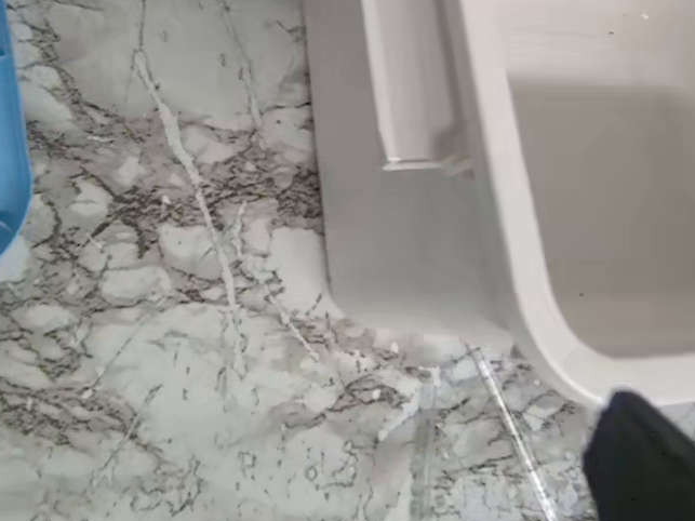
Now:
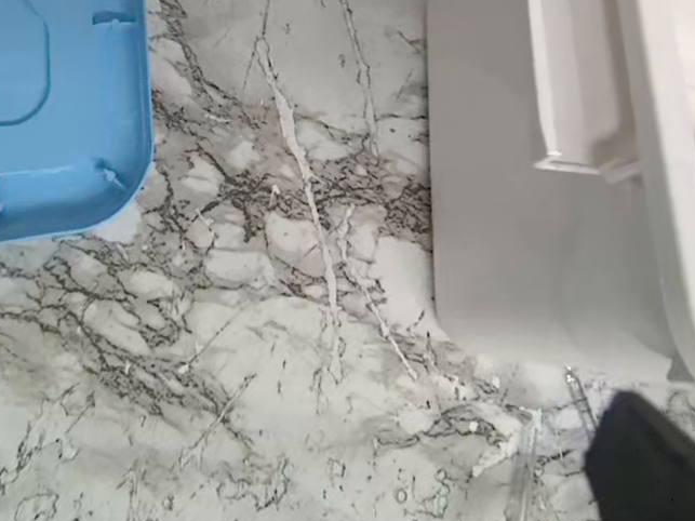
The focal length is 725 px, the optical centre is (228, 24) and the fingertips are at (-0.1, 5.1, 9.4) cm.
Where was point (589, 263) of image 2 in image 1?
[445, 246]
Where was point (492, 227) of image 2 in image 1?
[367, 214]
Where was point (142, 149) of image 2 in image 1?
[22, 184]
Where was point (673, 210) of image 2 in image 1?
[499, 203]
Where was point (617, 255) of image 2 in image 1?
[463, 241]
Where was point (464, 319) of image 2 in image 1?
[358, 297]
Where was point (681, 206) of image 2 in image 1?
[505, 199]
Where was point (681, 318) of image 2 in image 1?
[510, 303]
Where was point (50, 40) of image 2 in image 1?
out of view
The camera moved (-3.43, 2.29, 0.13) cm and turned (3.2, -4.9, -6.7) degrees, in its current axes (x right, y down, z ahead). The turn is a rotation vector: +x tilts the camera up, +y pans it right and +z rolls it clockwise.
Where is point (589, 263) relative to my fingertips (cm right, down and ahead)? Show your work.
In image 1: (445, 246)
Lens distortion: small
Without the rotation = (445, 246) rotated by (-3.2, 4.9, 6.7) degrees = (488, 327)
Disparity in x = 488 − 589 = -101 px
Pixels from centre = 488 − 228 = 260 px
Depth = (focal length × move right − pixels from centre × move ahead) / disparity = (725 × (-3.43) − 260 × 0.13) / (-101) = (-2486.75 − 33.8) / (-101) = -2520.55 / (-101) = 25.0 cm
Right of the camera ≈ 12.4 cm
Down from the camera ≈ 7.7 cm
Offset = (right, down, depth) − fingertips = (12.4, 7.7, 25.0) − (-0.1, 5.1, 9.4) = (12.5, 2.6, 15.6) cm
Between the fingers? no
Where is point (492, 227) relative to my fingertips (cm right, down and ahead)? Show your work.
In image 1: (367, 214)
Lens distortion: small
Without the rotation = (367, 214) rotated by (-3.2, 4.9, 6.7) degrees = (409, 281)
Disparity in x = 409 − 492 = -83 px
Pixels from centre = 409 − 228 = 181 px
Depth = (focal length × move right − pixels from centre × move ahead) / disparity = (725 × (-3.43) − 181 × 0.13) / (-83) = (-2486.75 − 23.53) / (-83) = -2510.28 / (-83) = 30.2 cm
Right of the camera ≈ 11.0 cm
Down from the camera ≈ 7.9 cm
Offset = (right, down, depth) − fingertips = (11.0, 7.9, 30.2) − (-0.1, 5.1, 9.4) = (11.1, 2.8, 20.8) cm
Between the fingers? no
